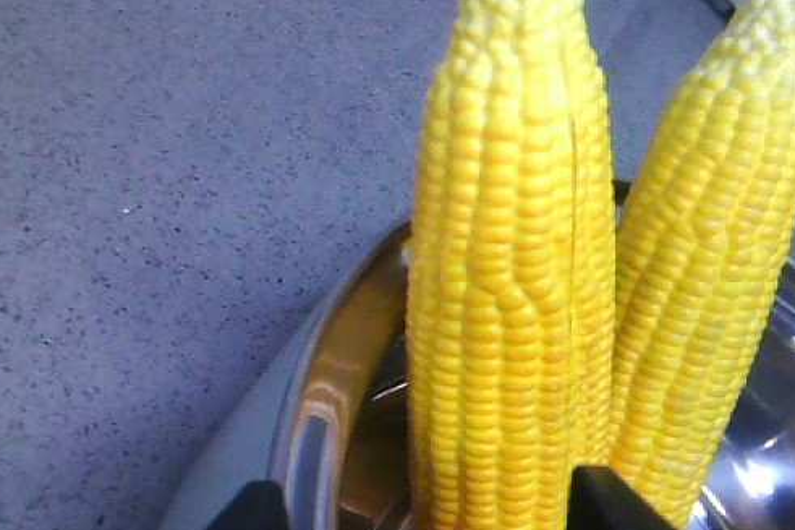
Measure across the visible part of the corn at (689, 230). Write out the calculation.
True size ≈ 4.3 cm
Opposite edges: (625, 211), (784, 259)
Size in pixels = √((784 − 625)² + (259 − 211)²) = 166 px
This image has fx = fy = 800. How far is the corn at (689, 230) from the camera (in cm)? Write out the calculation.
Distance from the camera = focal length × true size / size in pixels = 800 × 4.3 / 166 = 20.7 cm
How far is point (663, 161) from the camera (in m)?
0.21
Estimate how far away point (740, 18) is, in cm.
19.9
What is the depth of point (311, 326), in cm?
17.0
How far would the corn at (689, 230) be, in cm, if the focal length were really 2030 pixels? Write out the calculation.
Distance from the camera = focal length × true size / size in pixels = 2030 × 4.3 / 166 = 52.6 cm
